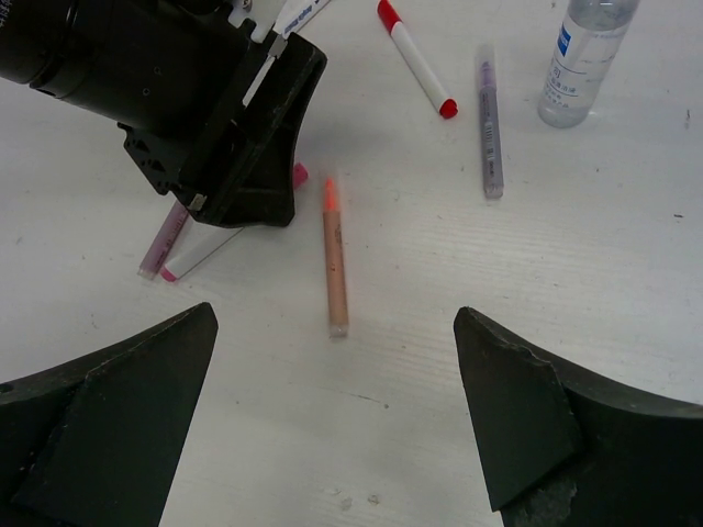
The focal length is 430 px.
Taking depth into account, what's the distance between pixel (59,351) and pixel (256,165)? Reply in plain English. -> Looks like 20.0 centimeters.
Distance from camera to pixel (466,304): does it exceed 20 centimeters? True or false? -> true
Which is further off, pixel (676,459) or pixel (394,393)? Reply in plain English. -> I'd go with pixel (394,393).
